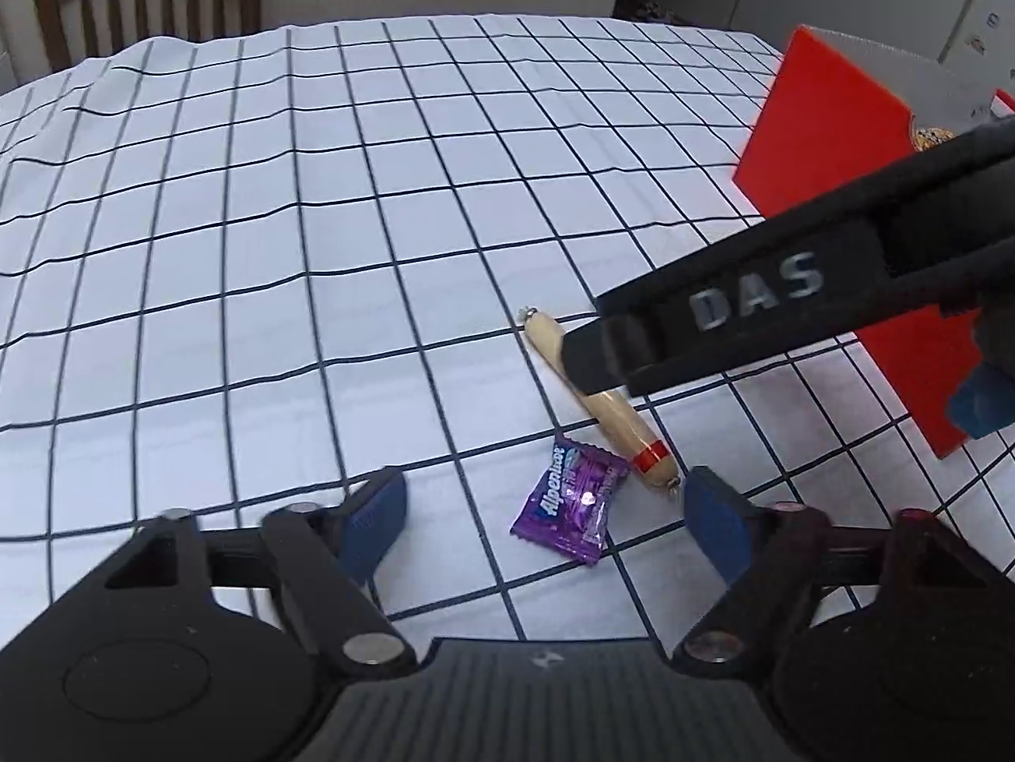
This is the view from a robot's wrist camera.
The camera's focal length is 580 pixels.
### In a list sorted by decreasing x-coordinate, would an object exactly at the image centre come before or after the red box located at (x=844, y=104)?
after

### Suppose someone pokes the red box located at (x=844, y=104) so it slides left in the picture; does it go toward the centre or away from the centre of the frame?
toward the centre

